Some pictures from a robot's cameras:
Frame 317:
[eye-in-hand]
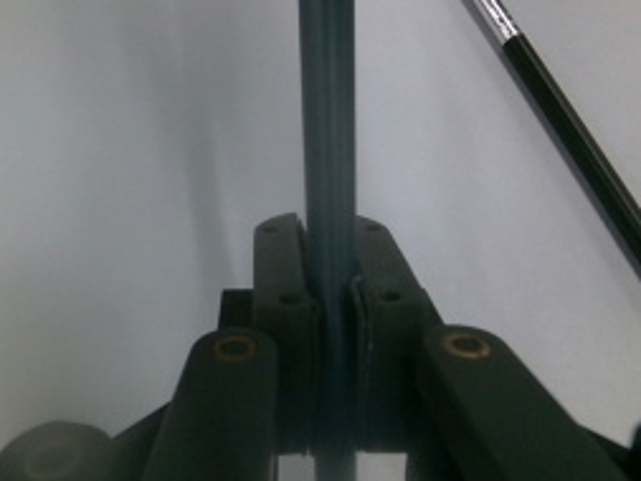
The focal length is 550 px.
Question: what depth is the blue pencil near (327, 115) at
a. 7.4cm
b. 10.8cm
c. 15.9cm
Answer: a. 7.4cm

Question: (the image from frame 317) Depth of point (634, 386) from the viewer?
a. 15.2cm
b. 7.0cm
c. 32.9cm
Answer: a. 15.2cm

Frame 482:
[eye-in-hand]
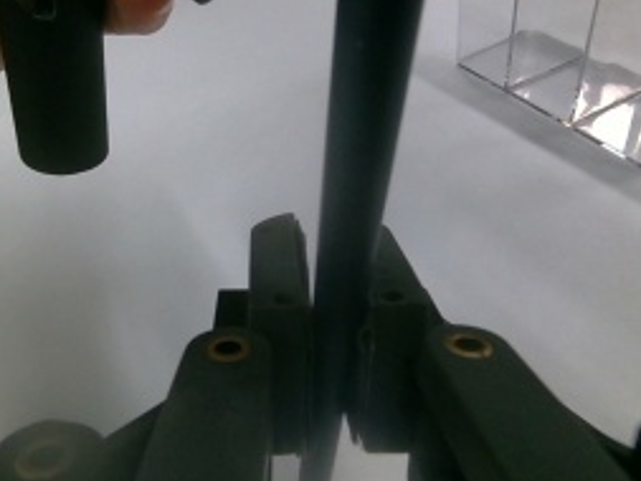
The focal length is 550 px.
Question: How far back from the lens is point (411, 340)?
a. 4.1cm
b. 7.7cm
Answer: b. 7.7cm

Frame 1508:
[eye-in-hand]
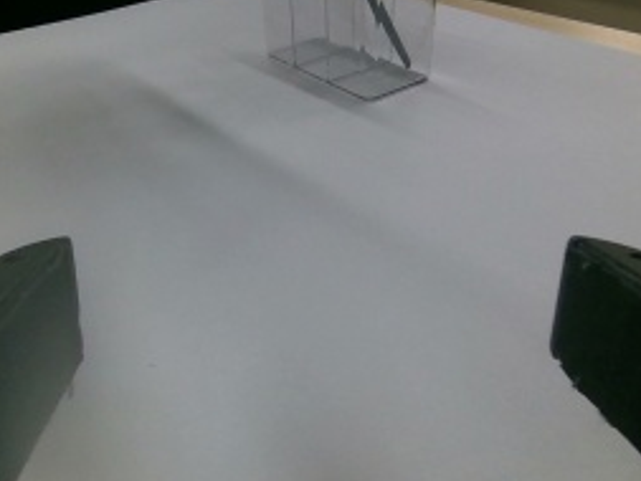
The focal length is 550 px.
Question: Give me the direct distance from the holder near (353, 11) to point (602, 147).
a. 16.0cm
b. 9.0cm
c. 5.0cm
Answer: a. 16.0cm

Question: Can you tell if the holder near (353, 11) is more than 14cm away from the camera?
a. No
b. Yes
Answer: b. Yes

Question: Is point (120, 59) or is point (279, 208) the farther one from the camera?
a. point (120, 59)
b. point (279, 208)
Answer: a. point (120, 59)

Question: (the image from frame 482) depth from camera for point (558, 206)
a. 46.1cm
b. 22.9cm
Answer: b. 22.9cm

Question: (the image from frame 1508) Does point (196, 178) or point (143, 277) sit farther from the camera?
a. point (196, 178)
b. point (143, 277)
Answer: a. point (196, 178)

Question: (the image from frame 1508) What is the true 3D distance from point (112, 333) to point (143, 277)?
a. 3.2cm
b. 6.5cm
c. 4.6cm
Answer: a. 3.2cm

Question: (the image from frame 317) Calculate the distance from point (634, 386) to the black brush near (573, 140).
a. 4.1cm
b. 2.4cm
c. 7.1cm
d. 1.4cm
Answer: c. 7.1cm

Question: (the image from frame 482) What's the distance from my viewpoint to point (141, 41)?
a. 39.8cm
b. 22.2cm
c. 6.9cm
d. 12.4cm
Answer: a. 39.8cm

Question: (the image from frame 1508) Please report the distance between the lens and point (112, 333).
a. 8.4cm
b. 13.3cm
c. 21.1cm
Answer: c. 21.1cm

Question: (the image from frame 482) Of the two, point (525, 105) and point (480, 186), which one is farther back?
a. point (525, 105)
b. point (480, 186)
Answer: a. point (525, 105)

